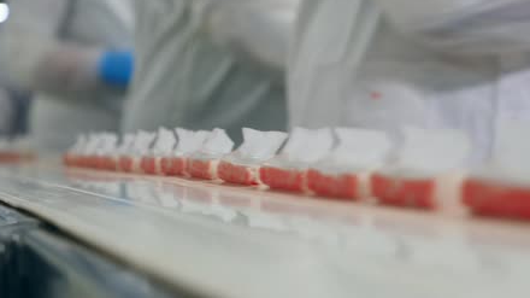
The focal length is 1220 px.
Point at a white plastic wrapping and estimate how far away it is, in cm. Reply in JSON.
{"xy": [429, 152], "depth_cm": 104.6}
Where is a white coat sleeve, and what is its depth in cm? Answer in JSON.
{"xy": [45, 27], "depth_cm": 260.8}
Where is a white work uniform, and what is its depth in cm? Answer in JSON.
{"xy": [66, 31], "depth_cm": 268.1}
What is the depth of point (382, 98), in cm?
149.2
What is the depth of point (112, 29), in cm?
265.8
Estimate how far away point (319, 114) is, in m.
1.570
